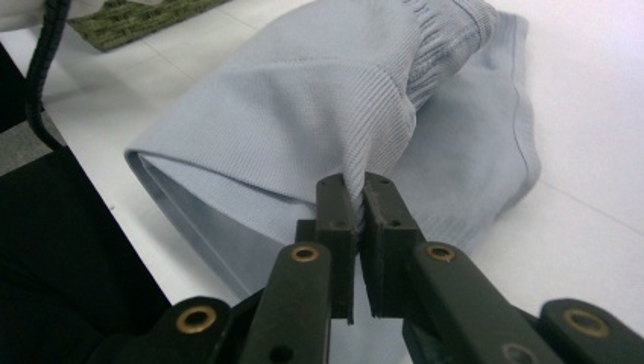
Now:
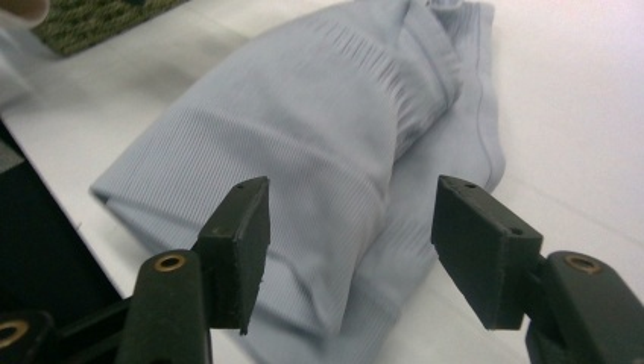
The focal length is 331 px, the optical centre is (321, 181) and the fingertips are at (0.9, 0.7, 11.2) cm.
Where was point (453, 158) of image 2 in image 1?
[489, 160]
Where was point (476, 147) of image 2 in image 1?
[512, 151]
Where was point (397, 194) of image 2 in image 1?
[429, 191]
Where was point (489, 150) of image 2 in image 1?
[525, 155]
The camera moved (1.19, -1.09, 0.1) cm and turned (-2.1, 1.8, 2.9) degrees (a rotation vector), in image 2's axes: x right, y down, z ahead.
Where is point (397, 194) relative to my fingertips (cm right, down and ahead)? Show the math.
Match in image 1: (429, 191)
Lens distortion: small
With the camera's turn undone = (429, 191) rotated by (2.1, -1.8, -2.9) degrees = (418, 174)
Shift in x = 418 - 397 = 21 px
Pixels from centre = 418 - 321 = 97 px
Depth = (focal length * move right - pixels from centre * move ahead) / shift = (331 * 1.19 - 97 * 0.1) / 21 = (393.89 - 9.7) / 21 = 384.19 / 21 = 18.3 cm
Right of the camera = (x - centre x) * depth / focal length = (397 - 321) * 18.3 / 331 = 4.2 cm
Down from the camera = (y - centre y) * depth / focal length = (194 - 181) * 18.3 / 331 = 0.7 cm
Offset = (right, down, depth) - fingertips = (4.2, 0.7, 18.3) - (0.9, 0.7, 11.2) = (3.3, 0.0, 7.1) cm
Is that point where the fingertips would close? no
